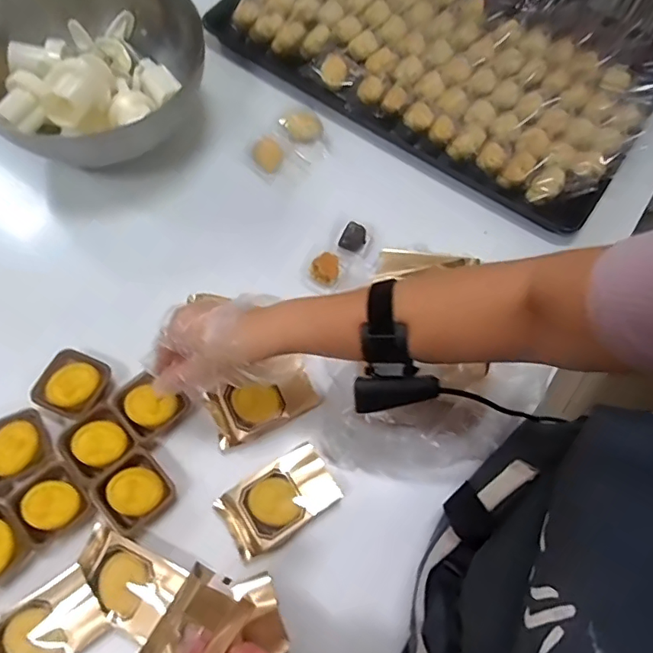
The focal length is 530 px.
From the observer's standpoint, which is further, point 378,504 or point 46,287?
point 46,287

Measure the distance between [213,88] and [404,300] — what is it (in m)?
0.557

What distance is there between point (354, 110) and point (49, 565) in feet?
2.133

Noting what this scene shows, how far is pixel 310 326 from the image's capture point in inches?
16.56

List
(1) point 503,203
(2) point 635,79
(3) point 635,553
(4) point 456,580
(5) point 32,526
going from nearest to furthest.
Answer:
(3) point 635,553 < (4) point 456,580 < (5) point 32,526 < (1) point 503,203 < (2) point 635,79

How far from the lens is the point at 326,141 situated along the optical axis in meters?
0.717

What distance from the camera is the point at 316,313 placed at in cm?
42.3

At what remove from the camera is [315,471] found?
524 millimetres

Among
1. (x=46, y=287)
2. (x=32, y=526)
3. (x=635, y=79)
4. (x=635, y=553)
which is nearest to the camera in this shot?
(x=635, y=553)

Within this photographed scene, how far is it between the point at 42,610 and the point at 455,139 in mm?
689

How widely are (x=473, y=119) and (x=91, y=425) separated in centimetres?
60.6

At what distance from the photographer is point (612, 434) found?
26.1 centimetres

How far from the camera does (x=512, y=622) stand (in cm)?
29.0

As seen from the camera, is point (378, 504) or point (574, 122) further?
point (574, 122)

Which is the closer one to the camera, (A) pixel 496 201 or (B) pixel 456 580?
(B) pixel 456 580

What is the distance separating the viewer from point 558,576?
0.266m

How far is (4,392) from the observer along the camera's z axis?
122.0 centimetres

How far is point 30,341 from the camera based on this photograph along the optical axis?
125.6 centimetres

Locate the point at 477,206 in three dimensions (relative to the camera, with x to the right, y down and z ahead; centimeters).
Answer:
(20.1, -16.0, 70.0)

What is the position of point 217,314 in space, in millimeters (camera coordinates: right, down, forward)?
(-89, -10, 434)

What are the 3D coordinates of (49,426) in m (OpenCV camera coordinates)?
(-0.291, 0.105, 0.565)

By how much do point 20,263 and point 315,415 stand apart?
0.966 metres

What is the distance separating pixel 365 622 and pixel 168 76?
666 millimetres
